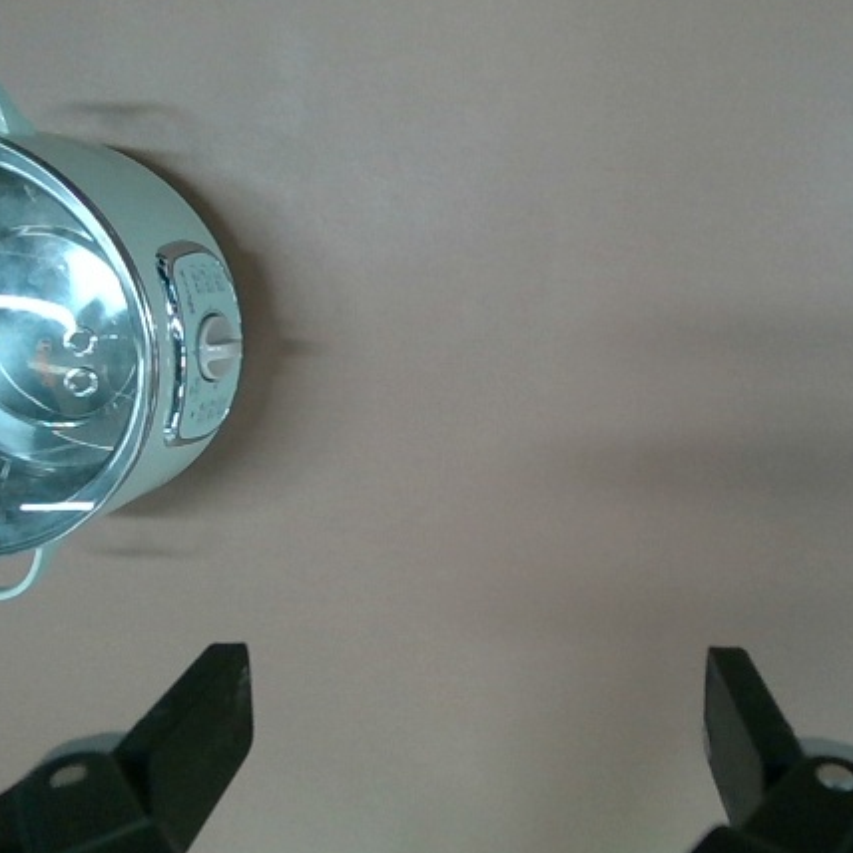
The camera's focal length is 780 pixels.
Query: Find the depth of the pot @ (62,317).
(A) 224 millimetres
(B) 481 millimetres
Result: B
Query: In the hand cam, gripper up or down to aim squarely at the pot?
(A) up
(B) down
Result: A
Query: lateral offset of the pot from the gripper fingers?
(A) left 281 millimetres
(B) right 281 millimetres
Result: A
